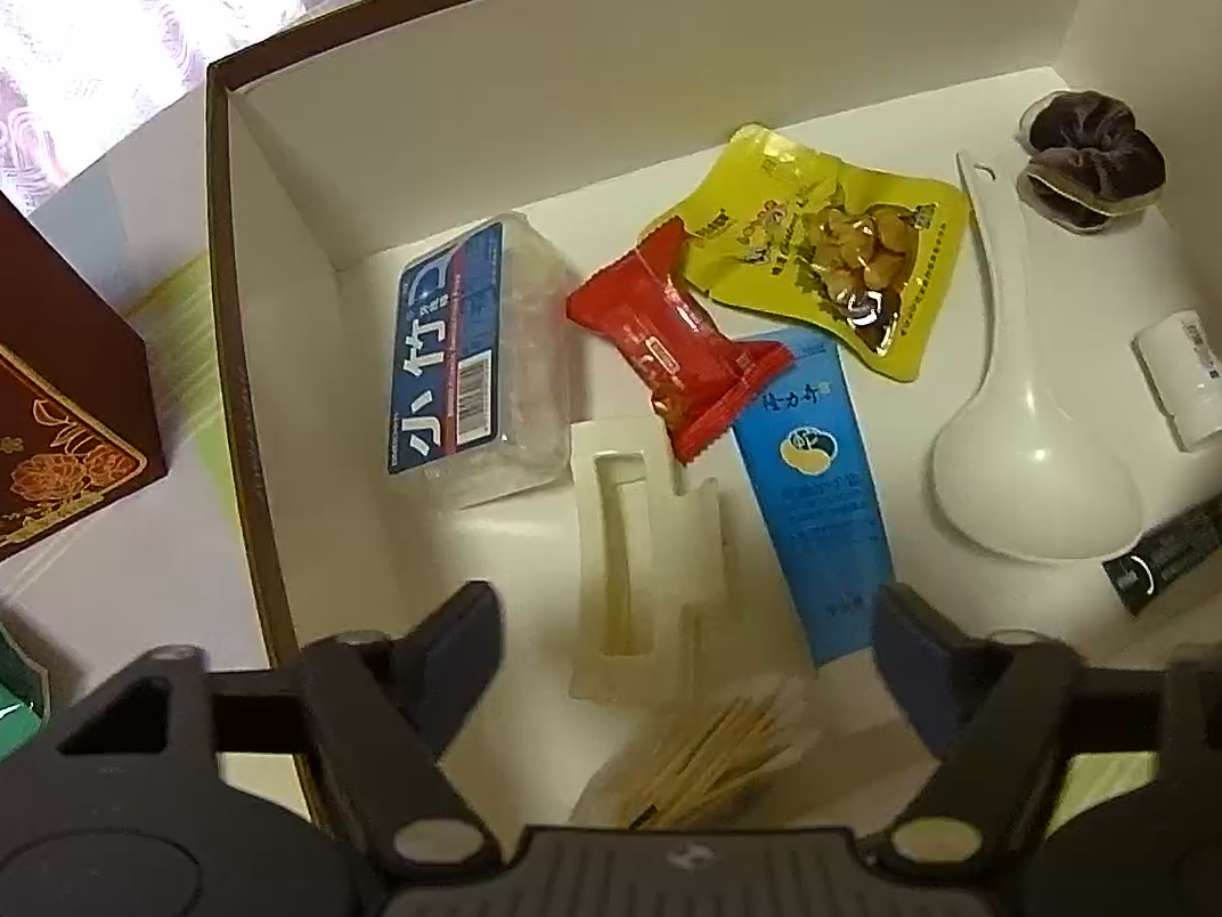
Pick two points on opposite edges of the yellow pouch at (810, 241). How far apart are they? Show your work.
Actual size ≈ 10.3 cm
Edge pixels: (686, 197), (945, 289)
Apparent size = √((945 - 686)² + (289 - 197)²) = 275 px
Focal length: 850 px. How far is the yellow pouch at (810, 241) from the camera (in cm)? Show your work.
Depth = focal length × actual size / apparent size = 850 × 10.3 / 275 = 31.8 cm
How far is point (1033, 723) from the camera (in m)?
0.077
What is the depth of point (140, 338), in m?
0.298
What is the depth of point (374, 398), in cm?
28.4
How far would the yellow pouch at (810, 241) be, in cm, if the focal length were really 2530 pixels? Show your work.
Depth = focal length × actual size / apparent size = 2530 × 10.3 / 275 = 94.8 cm
